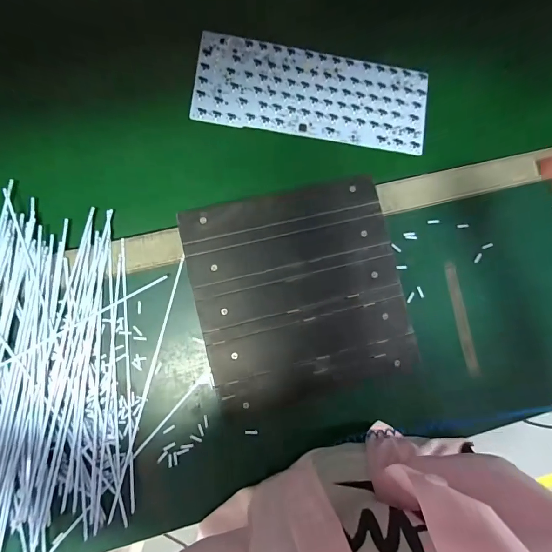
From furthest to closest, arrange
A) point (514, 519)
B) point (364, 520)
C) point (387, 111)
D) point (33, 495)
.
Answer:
point (387, 111) > point (33, 495) > point (364, 520) > point (514, 519)

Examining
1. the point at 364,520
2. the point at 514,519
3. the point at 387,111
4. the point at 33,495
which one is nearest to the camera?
the point at 514,519

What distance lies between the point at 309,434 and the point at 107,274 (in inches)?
12.09

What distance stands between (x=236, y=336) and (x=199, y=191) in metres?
0.19

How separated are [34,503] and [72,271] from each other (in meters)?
0.25

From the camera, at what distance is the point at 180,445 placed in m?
0.40

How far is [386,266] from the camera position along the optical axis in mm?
431

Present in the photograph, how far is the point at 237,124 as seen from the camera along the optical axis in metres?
0.45

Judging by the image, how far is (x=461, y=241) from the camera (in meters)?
0.47

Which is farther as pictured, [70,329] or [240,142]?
[240,142]

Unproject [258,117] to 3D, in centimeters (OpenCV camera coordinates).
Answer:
(-2.3, -20.8, 45.2)

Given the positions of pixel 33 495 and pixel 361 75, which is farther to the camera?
pixel 361 75

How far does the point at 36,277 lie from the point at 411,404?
1.517ft

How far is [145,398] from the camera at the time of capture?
40.0cm

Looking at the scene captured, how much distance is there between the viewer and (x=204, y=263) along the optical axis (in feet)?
1.33

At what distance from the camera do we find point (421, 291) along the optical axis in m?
0.45

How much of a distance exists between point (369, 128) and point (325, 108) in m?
0.07

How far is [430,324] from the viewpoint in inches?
17.48

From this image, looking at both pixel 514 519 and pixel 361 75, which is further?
pixel 361 75

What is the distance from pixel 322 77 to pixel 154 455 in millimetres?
519

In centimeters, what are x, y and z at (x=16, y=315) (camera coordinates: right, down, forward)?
(-29.3, 4.5, 39.0)

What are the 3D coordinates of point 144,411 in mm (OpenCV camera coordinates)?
(-151, 156, 399)

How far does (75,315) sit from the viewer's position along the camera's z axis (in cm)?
39.7
